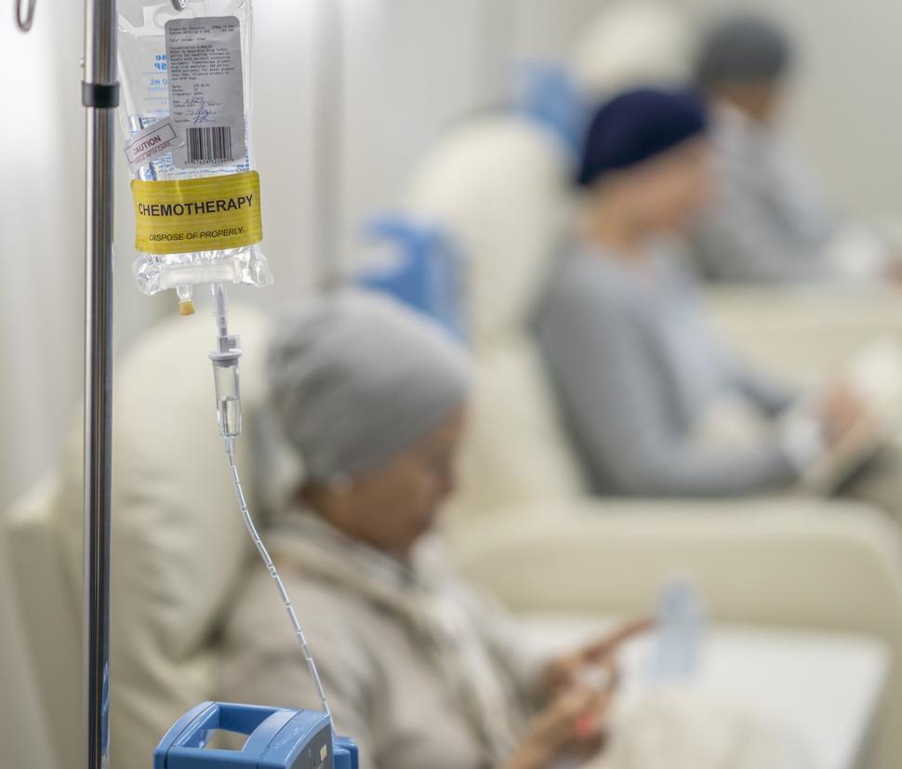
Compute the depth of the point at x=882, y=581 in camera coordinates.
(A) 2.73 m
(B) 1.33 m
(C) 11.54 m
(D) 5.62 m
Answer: A
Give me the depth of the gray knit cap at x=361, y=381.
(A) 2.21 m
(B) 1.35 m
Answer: A
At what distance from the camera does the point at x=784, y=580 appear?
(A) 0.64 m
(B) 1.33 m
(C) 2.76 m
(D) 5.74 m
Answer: C
